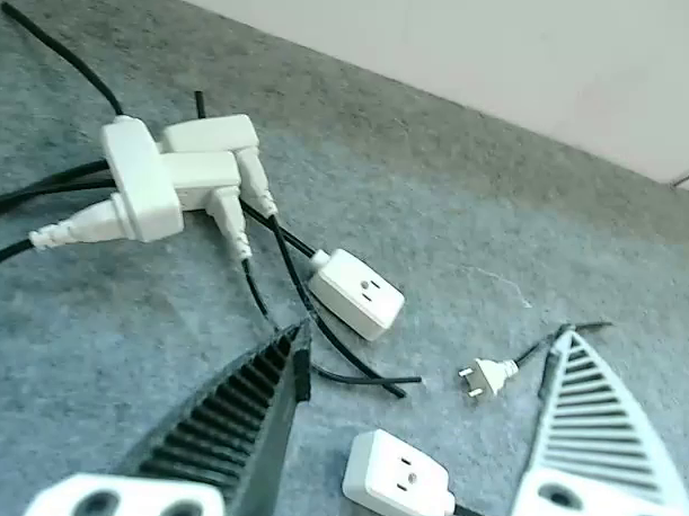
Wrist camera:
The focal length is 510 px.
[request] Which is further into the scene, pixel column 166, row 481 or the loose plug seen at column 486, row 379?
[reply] The loose plug seen at column 486, row 379.
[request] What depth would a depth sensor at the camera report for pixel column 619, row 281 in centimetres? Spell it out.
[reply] Forty-four centimetres.
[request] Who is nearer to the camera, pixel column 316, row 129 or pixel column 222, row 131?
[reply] Pixel column 222, row 131.
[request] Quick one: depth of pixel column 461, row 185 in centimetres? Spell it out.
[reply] Forty-one centimetres.
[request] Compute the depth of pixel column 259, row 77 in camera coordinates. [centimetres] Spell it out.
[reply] Thirty-six centimetres.
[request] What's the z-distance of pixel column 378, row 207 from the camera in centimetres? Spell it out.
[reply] Thirty-five centimetres.
